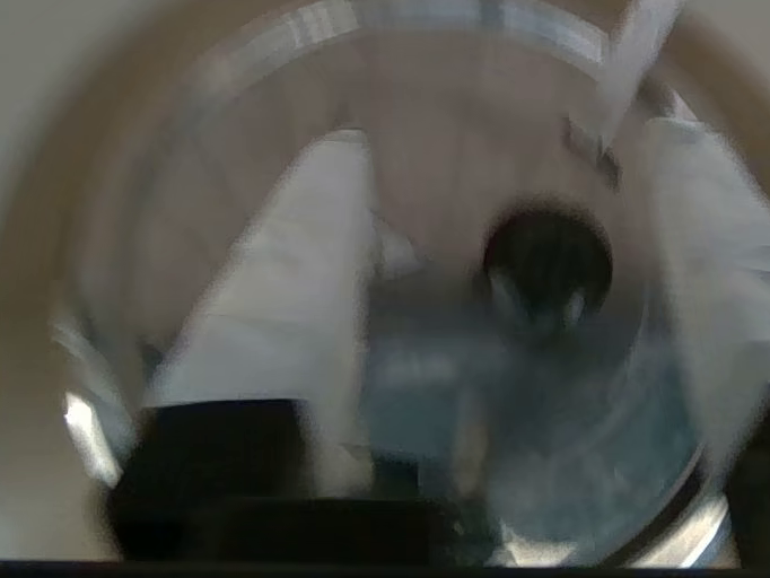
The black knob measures 4.4 centimetres across.
